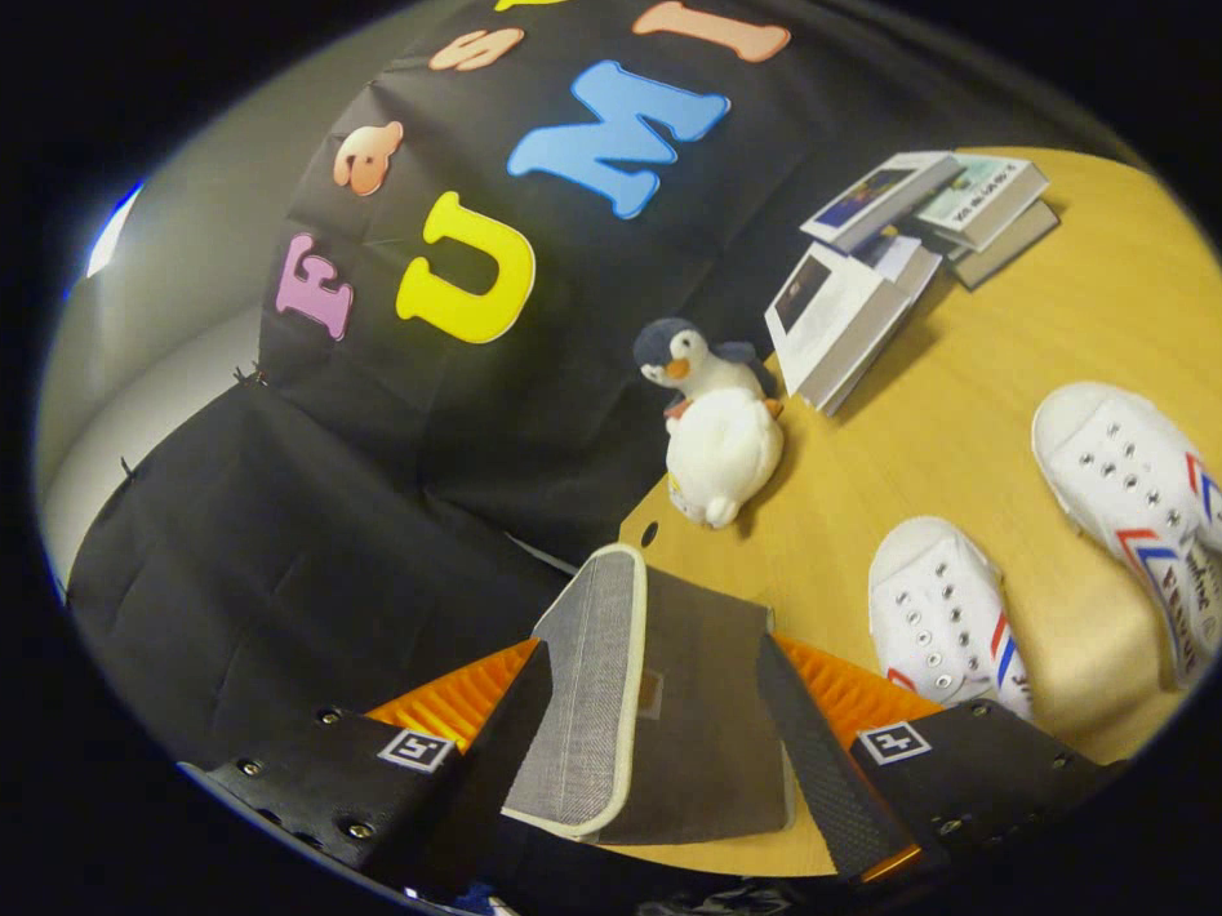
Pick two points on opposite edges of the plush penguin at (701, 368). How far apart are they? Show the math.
True size ≈ 16.0 cm
Edge pixels: (644, 376), (758, 362)
Apparent size = √((758 - 644)² + (376 - 362)²) = 115 px
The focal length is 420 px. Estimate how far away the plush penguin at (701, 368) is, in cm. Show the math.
Distance = focal length × true size / apparent size = 420 × 16.0 / 115 = 58.4 cm
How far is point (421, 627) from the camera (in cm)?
82.0
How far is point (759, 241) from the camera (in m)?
0.592
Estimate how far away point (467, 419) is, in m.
0.915
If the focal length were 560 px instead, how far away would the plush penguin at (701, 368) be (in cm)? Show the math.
Distance = focal length × true size / apparent size = 560 × 16.0 / 115 = 77.9 cm
